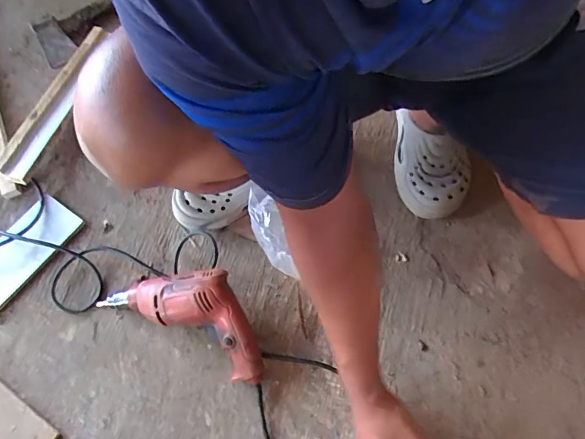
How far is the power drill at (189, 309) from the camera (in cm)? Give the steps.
Edge pixels: (108, 297), (260, 380)
Physical span ≈ 27.2 cm
Span in pixels = sqrt((260 - 108)^2 + (380 - 297)^2) = 173 px
Focal length ≈ 450 px
Distance = focal length * physical span / span in pixels = 450 * 27.2 / 173 = 70.8 cm
